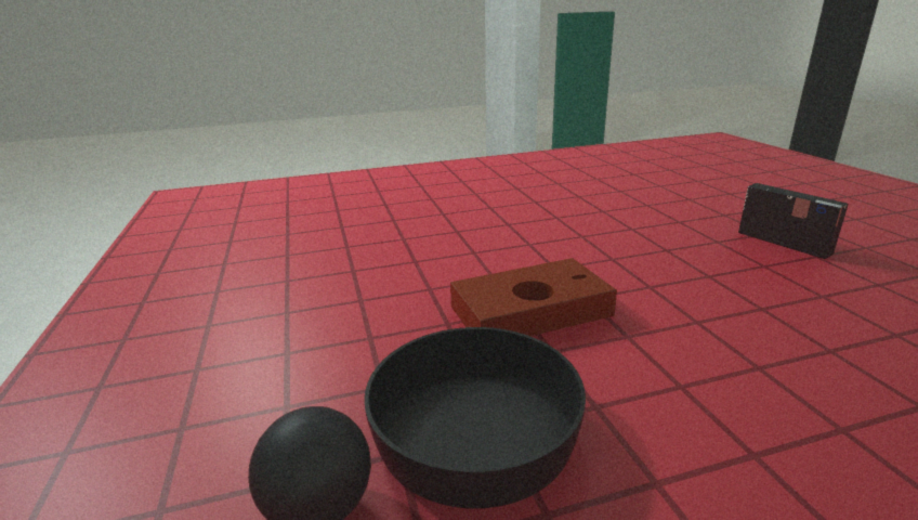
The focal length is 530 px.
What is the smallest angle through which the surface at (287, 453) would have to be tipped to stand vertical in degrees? 56
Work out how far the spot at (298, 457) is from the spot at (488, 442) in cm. 7.8
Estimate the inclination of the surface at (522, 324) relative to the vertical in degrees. 0
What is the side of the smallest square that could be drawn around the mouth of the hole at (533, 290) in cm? 2.3
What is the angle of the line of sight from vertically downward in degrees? 65
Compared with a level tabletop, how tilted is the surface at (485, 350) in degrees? 80
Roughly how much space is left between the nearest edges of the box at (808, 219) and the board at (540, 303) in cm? 15.7
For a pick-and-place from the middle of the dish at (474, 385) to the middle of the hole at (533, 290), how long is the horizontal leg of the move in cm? 9.3
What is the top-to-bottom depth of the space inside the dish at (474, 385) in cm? 1.8
